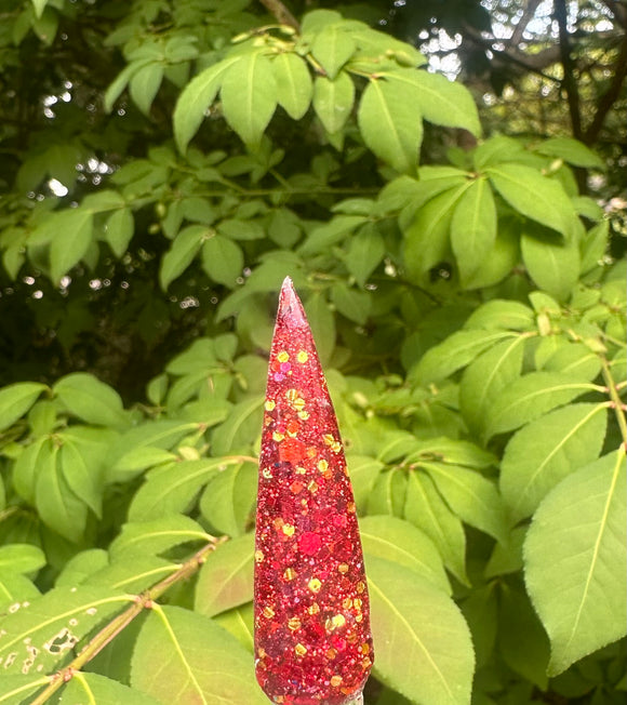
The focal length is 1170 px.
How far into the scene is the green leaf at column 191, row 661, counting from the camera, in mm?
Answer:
around 215 mm
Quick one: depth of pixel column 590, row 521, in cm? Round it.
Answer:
around 23 cm
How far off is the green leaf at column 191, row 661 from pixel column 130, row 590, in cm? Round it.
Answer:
around 3 cm
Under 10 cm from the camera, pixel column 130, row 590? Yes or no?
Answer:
no
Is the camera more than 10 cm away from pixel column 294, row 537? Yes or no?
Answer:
yes
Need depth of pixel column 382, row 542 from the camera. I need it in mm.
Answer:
around 256 mm
